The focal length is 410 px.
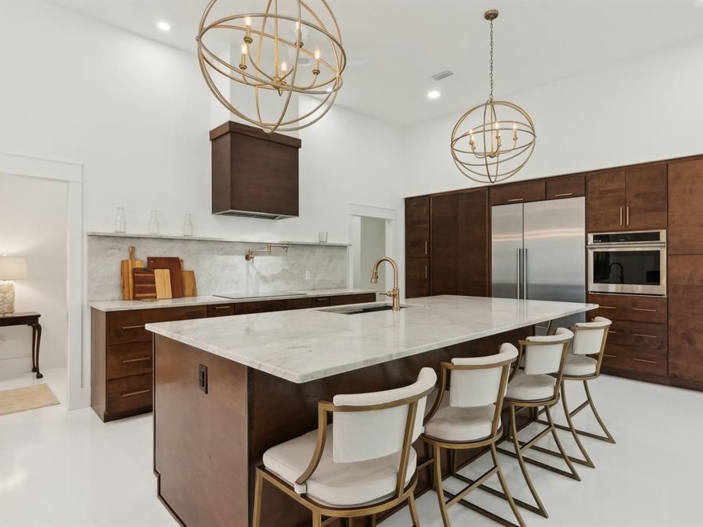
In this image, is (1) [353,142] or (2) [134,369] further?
(1) [353,142]

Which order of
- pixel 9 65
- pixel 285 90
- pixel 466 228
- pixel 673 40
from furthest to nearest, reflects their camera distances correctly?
pixel 466 228
pixel 673 40
pixel 9 65
pixel 285 90

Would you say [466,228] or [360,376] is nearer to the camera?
[360,376]

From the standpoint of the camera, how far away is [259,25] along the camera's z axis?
3700 mm

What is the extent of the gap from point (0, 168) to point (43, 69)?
0.91 meters

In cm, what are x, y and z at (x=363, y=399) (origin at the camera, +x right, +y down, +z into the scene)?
(4, 40, 123)

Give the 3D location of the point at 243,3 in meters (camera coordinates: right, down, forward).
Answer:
(-0.89, -2.15, 3.44)

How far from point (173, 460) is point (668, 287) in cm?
451

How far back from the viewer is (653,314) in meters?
4.07

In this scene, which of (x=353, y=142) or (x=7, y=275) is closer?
(x=7, y=275)

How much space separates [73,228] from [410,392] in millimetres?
3494

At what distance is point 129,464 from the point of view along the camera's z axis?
2.57 metres

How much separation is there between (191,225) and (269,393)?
3095 mm

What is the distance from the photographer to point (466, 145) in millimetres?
5869

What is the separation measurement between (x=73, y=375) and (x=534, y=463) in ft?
11.8

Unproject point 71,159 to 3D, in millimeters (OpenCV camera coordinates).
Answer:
(-2392, -890, 3591)

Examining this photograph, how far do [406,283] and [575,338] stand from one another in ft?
13.3

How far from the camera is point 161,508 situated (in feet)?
6.96

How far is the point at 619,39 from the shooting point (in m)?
3.93

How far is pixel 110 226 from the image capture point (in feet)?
12.4

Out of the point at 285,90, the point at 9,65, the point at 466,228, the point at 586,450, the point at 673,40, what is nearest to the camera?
the point at 285,90

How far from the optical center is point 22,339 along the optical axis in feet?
15.6

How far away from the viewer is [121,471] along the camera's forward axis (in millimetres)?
2484
